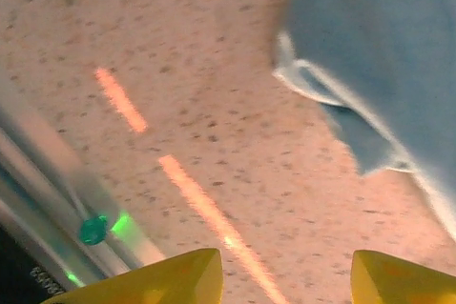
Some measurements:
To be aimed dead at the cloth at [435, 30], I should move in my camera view up.
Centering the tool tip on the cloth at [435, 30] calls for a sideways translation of 7 centimetres to the right.
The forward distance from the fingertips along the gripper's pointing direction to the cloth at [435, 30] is 11 centimetres.
